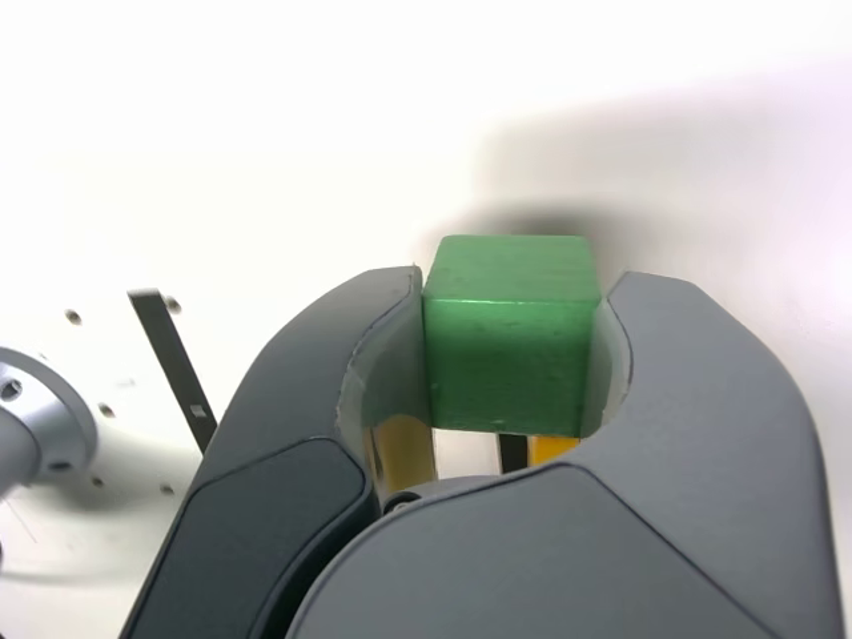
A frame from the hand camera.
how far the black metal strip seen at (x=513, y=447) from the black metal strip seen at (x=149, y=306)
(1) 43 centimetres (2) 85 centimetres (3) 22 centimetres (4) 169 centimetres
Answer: 3
